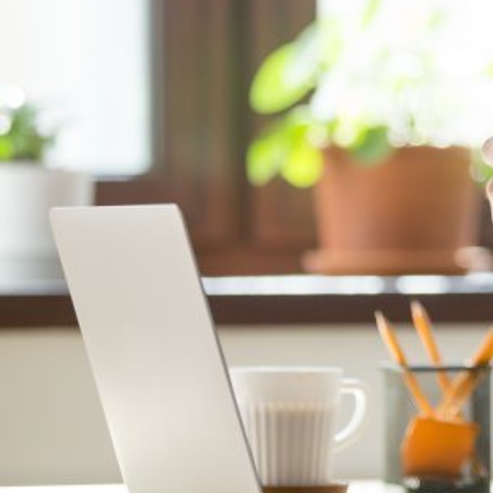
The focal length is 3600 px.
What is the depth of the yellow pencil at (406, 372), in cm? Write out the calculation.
Edges: (376, 312), (429, 416)
True size across the view ≈ 9.6 cm
Size in the image = sqrt((429 - 376)^2 + (416 - 312)^2) = 117 px
Distance = focal length * true size / size in the image = 3600 * 9.6 / 117 = 295.4 cm
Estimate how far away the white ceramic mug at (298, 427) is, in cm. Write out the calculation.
Edges: (237, 405), (367, 405)
True size across the view ≈ 10.3 cm
Size in the image = 367 - 237 = 130 px
Distance = focal length * true size / size in the image = 3600 * 10.3 / 130 = 285.2 cm
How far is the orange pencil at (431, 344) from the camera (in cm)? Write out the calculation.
Edges: (414, 300), (447, 396)
True size across the view ≈ 8.6 cm
Size in the image = sqrt((447 - 414)^2 + (396 - 300)^2) = 102 px
Distance = focal length * true size / size in the image = 3600 * 8.6 / 102 = 303.5 cm
